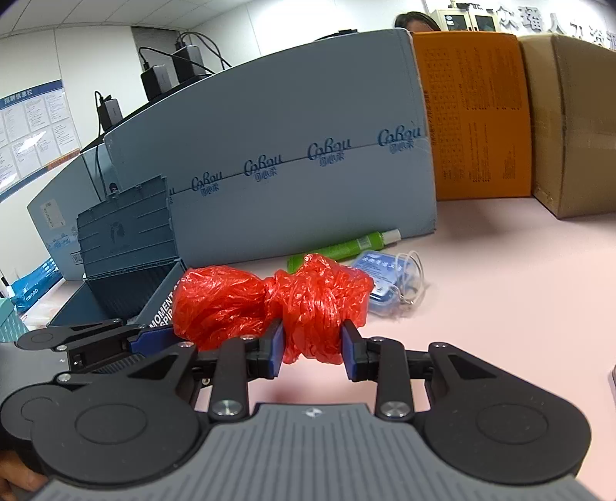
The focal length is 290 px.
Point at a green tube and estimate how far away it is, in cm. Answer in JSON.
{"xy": [375, 241], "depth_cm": 37.6}
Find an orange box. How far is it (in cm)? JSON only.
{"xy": [473, 79], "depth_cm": 33.1}
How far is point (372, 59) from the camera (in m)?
0.268
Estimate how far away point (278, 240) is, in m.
0.416
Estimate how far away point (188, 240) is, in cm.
43.7
